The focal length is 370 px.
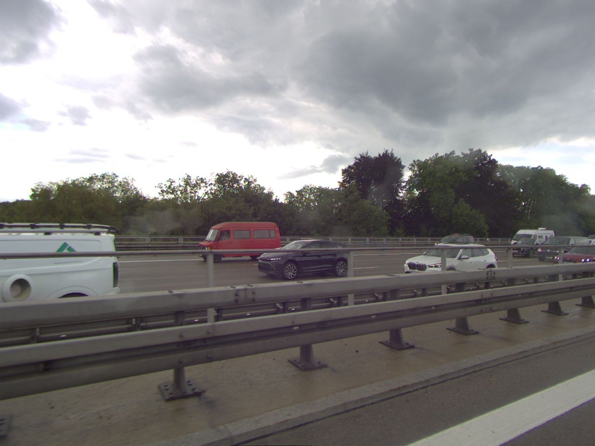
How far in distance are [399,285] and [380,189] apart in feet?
229

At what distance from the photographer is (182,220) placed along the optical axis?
4032cm

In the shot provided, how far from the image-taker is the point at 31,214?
1524 inches

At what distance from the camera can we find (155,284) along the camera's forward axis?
12.6 metres

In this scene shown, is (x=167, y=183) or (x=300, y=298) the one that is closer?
(x=300, y=298)

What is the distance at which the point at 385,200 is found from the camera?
73.0 metres

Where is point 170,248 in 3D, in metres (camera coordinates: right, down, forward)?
(-1.58, 0.31, 4.47)

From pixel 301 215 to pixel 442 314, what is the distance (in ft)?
166

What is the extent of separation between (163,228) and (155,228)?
143 cm

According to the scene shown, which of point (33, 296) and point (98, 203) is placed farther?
point (98, 203)

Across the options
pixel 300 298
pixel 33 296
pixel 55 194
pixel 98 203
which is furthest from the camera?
pixel 98 203

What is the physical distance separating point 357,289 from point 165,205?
127 feet

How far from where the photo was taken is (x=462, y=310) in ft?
15.9

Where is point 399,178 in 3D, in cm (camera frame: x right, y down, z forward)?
(2126, -901, 7816)

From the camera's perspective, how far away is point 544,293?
6.01 meters

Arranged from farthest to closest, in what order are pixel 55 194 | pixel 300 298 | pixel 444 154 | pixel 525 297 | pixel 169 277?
pixel 444 154 → pixel 55 194 → pixel 169 277 → pixel 525 297 → pixel 300 298

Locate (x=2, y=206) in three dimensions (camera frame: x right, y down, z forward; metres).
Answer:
(-41.07, -2.22, 48.92)

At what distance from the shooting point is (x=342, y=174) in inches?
3072

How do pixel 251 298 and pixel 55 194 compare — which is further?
pixel 55 194

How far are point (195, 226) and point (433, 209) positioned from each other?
41113 millimetres

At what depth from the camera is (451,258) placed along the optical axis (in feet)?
48.2

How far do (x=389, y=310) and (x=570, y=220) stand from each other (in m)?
92.3

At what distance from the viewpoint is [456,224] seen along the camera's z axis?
6463 cm
